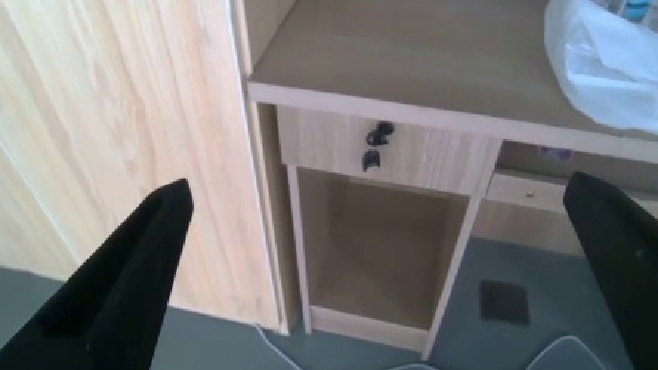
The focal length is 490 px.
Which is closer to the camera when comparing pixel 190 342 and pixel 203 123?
pixel 203 123

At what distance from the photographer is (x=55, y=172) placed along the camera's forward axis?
2.579ft

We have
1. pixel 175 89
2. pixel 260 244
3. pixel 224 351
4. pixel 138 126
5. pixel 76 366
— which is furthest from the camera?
pixel 224 351

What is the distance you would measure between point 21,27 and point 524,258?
1.077 metres

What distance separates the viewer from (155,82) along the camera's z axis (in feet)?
2.022

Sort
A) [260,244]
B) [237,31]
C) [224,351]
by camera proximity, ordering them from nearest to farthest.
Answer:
[237,31]
[260,244]
[224,351]

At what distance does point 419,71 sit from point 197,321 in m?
0.747

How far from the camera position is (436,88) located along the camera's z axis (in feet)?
1.921

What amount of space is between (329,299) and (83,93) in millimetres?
582

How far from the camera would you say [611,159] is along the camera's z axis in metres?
0.627

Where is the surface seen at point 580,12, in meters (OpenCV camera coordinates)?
(0.255, -0.173, 0.506)

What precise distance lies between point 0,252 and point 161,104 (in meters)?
0.659

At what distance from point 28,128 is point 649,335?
0.819 m

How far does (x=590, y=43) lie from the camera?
1.657ft

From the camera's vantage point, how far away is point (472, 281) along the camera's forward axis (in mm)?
1125

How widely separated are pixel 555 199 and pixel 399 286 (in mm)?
447

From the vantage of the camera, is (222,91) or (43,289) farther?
(43,289)

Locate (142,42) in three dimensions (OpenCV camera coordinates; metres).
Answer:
(-0.218, -0.164, 0.582)

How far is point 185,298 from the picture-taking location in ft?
3.194

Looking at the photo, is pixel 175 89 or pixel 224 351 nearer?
pixel 175 89

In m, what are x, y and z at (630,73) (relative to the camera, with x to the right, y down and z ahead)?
(0.297, -0.109, 0.488)

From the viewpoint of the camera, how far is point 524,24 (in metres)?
0.681

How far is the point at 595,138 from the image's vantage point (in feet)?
1.756
